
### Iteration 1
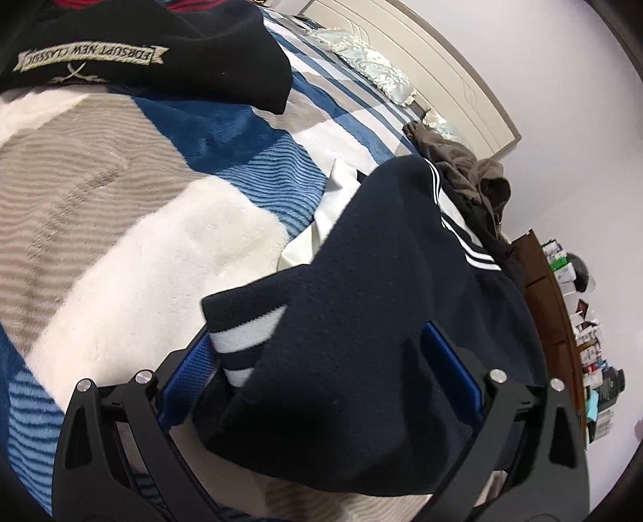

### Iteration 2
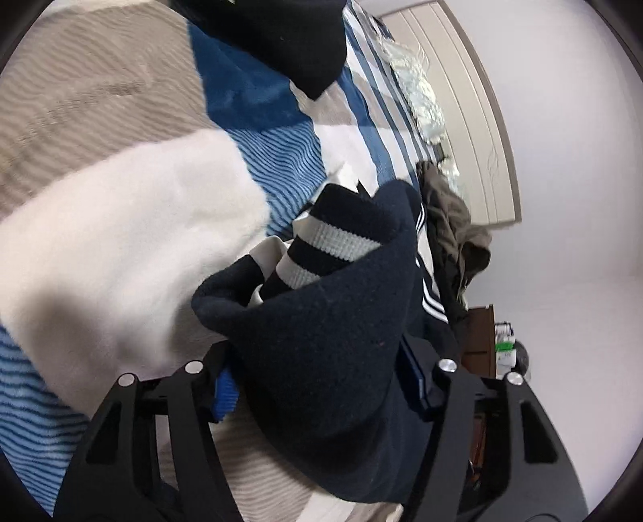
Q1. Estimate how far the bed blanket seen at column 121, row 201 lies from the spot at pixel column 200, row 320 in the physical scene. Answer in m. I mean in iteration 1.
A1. 0.087 metres

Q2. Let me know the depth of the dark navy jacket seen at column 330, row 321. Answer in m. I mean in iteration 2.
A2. 0.070 metres

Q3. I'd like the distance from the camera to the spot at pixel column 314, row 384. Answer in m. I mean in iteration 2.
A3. 0.073 metres

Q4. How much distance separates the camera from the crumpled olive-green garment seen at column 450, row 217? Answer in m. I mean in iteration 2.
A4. 0.770 metres

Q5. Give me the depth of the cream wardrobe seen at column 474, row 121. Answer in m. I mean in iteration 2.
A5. 1.215 metres

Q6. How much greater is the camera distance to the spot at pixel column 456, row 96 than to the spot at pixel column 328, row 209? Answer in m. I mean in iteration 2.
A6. 1.102 metres

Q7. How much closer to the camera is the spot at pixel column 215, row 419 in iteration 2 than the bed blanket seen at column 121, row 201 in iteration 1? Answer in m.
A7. 0.048 metres

